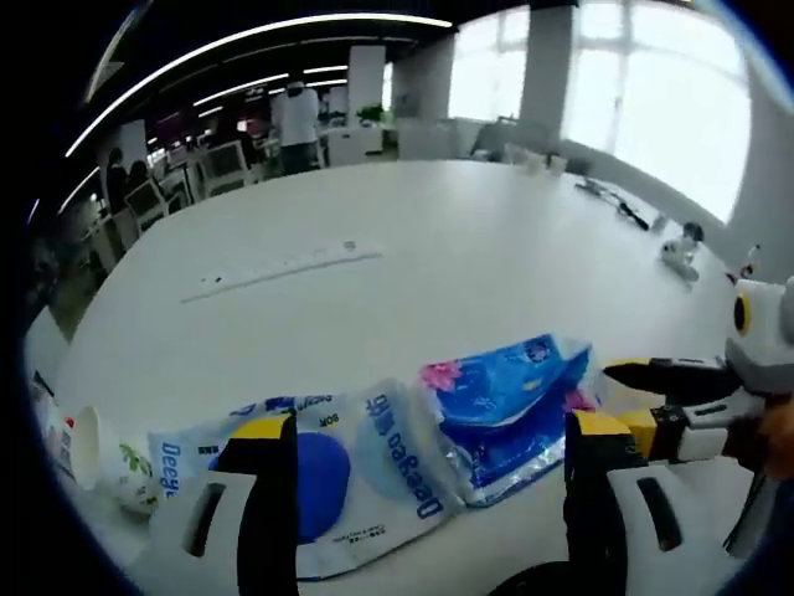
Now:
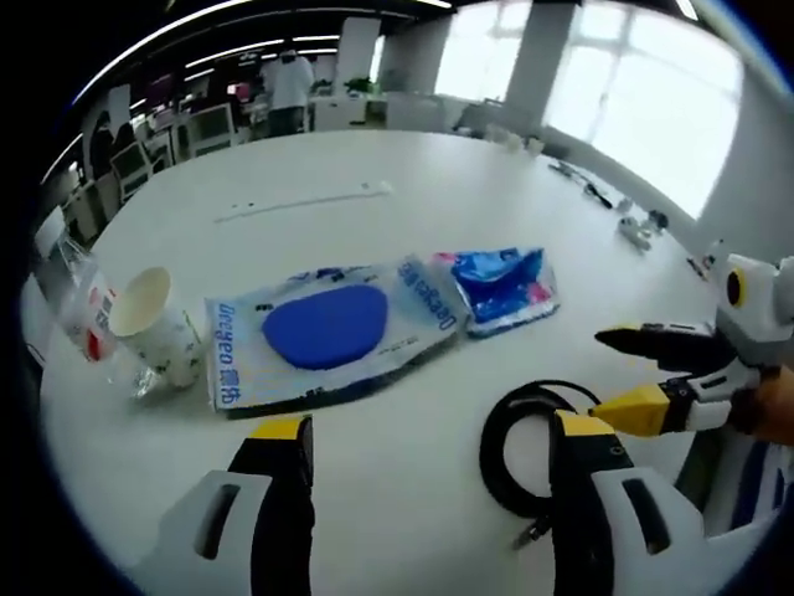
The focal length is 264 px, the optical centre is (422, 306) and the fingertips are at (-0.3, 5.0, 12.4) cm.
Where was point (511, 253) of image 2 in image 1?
[544, 347]
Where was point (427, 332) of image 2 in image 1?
[399, 519]
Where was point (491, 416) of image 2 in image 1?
out of view
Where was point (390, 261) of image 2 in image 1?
[359, 388]
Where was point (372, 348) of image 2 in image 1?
[327, 530]
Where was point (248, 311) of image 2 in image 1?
[192, 453]
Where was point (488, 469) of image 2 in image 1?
out of view
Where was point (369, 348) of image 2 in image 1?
[322, 530]
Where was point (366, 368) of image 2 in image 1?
[316, 561]
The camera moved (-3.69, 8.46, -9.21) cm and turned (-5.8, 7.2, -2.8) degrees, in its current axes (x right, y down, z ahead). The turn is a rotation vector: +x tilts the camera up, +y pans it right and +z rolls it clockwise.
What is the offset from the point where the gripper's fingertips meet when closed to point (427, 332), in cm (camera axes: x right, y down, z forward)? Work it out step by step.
Same point in image 1: (399, 519)
Lens distortion: too large to triangulate
Depth ≈ 21.3 cm
Right of the camera = (x − centre x) × depth ÷ focal length = (427 − 422) × 21.3 ÷ 264 = 0.4 cm
Down from the camera = (y − centre y) × depth ÷ focal length = (332 − 306) × 21.3 ÷ 264 = 2.1 cm
Offset = (right, down, depth) − fingertips = (0.4, 2.1, 21.3) − (-0.3, 5.0, 12.4) = (0.7, -2.9, 8.9) cm
Between the fingers? no
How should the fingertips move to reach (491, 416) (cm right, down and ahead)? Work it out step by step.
Same point in image 1: out of view, so can't triangulate
Depth ≈ 17.6 cm
Right of the camera ≈ 5.1 cm
Down from the camera ≈ 8.0 cm
Offset = (right, down, depth) − fingertips = (5.1, 8.0, 17.6) − (-0.3, 5.0, 12.4) = (5.4, 3.0, 5.2) cm
Between the fingers? no
